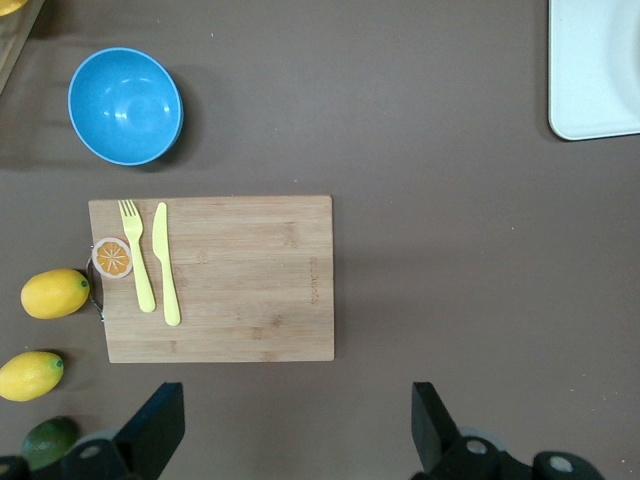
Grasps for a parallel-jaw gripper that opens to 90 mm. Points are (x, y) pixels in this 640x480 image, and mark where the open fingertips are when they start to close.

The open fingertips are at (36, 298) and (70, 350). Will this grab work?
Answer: No

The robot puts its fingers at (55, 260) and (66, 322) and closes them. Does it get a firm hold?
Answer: Yes

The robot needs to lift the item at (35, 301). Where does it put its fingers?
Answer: [[45, 263], [77, 318]]

